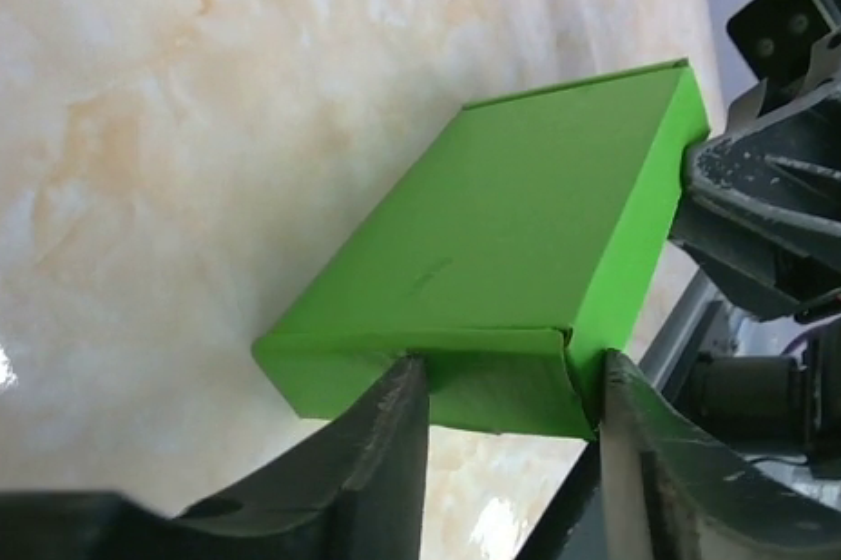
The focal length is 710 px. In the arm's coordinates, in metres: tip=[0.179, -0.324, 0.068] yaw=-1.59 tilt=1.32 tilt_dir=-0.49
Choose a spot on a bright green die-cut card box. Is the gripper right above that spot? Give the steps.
Bright green die-cut card box: pixel (504, 261)
Spot straight below the gripper: (304, 377)
Error right in the image ≈ 0.004 m
Error up in the image ≈ 0.024 m
Image right, in the arm's axes = (cos(yaw), sin(yaw)) = (cos(-1.59), sin(-1.59)) = (-0.019, -1.000)
Image up, in the arm's axes = (-sin(yaw), cos(yaw)) = (1.000, -0.019)
Move = error right × image right + error up × image up = 0.004 × (-0.019, -1.000) + 0.024 × (1.000, -0.019) = (0.024, -0.004) m
New position = tip + move = (0.179, -0.324) + (0.024, -0.004) = (0.203, -0.328) m
Distance to move = √(0.024² + (-0.004)²) = 0.024 m
Lined up (within 0.02 m)? 0.024 ≥ 0.02, so no
